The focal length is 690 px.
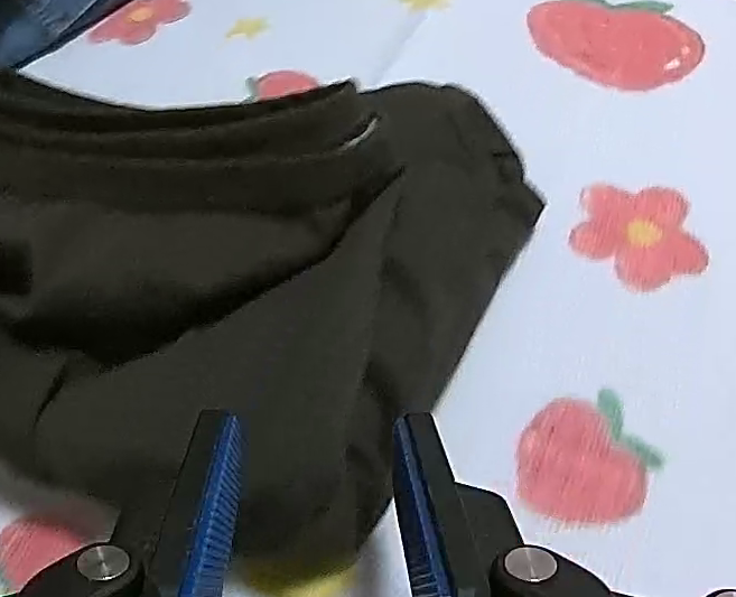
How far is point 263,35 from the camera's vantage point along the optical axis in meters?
0.29

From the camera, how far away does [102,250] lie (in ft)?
0.56

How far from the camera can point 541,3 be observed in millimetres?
286

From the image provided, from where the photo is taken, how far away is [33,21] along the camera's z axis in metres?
0.28

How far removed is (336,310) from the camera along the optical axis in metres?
0.16

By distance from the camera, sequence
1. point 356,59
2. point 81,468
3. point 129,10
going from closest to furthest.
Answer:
point 81,468, point 356,59, point 129,10

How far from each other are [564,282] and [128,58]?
21.1cm

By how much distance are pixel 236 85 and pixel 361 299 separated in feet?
0.46

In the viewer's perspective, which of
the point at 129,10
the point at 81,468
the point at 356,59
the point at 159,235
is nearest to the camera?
the point at 81,468

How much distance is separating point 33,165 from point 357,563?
0.14 metres

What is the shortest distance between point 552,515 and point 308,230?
0.09 metres

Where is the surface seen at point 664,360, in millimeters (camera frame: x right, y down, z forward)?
(78, 17, 172)

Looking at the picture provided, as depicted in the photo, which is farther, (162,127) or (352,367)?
(162,127)

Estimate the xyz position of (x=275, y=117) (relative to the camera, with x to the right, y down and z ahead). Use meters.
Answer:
(-0.024, -0.047, 0.179)

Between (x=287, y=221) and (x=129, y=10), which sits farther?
(x=129, y=10)

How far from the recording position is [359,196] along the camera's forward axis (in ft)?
0.60

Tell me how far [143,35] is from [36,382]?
0.20 m

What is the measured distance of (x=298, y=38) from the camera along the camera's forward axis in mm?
282

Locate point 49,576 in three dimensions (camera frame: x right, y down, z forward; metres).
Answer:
(-0.037, 0.033, 0.073)

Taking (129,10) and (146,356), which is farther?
(129,10)

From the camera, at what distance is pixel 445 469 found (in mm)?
102

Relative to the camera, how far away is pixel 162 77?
0.893ft

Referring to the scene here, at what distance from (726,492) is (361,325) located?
0.10 metres
